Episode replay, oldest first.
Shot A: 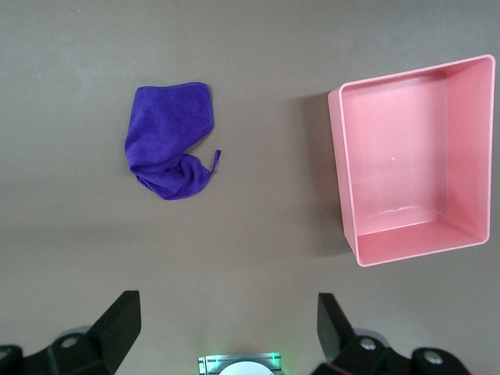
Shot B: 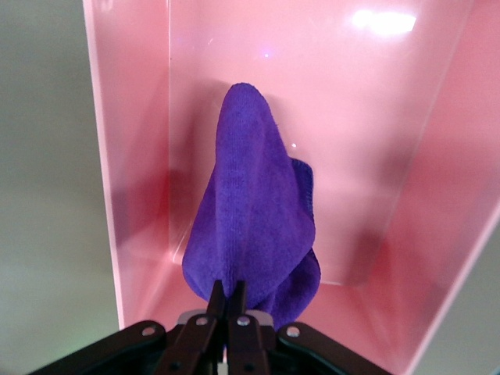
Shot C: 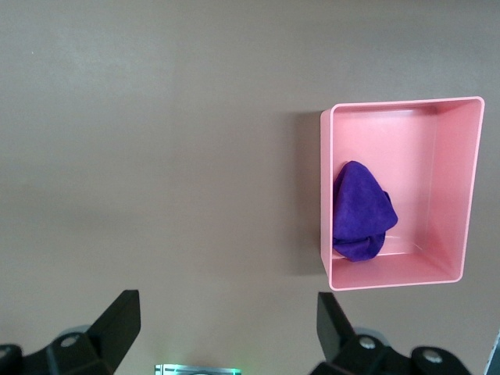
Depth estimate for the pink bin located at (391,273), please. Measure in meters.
0.570
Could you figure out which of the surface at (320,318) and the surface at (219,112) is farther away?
surface at (219,112)
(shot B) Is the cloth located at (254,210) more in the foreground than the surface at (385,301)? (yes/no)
Yes.
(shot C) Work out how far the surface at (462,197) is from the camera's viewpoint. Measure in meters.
0.520
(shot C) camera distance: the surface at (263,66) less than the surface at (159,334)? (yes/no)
Yes.
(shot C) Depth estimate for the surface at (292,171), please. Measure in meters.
0.586
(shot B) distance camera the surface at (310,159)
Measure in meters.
0.280
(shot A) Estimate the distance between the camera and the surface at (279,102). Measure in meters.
0.559
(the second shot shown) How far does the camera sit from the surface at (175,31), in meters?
0.235
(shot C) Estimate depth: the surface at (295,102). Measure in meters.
0.554
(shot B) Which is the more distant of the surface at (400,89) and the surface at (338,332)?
surface at (338,332)
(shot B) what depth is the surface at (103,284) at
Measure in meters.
0.362
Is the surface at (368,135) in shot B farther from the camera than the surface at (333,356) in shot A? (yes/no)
Yes.
